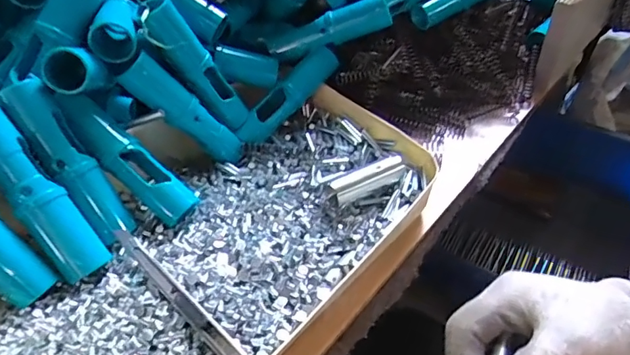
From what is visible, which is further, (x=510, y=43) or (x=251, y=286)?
(x=510, y=43)

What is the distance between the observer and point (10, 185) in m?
0.325

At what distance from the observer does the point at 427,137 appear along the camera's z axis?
50.1 cm

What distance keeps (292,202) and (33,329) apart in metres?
0.183

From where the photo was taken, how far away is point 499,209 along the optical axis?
795 mm

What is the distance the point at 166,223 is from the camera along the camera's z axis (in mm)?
375

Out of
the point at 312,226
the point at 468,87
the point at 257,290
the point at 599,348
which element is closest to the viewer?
the point at 599,348

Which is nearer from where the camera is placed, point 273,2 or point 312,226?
point 312,226

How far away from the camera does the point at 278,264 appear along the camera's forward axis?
1.131 ft

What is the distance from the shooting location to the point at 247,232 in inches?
14.55

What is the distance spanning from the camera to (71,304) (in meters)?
0.329

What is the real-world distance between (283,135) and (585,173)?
20.16 inches

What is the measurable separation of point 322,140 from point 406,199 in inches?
3.82

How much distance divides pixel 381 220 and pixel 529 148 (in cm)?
46.6

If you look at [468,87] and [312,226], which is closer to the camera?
[312,226]

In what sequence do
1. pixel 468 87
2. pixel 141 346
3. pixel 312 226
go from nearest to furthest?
pixel 141 346 → pixel 312 226 → pixel 468 87

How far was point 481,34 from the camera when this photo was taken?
54.0cm

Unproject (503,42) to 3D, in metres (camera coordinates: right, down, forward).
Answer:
(0.212, -0.152, 0.533)

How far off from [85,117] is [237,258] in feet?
0.488

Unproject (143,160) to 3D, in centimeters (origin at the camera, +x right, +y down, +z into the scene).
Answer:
(-12.5, -1.3, 37.9)

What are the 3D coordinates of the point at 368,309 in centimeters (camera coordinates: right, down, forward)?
(4.2, 10.3, 37.9)

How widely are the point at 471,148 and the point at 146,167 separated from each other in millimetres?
307

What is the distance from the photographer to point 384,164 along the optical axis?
399 mm
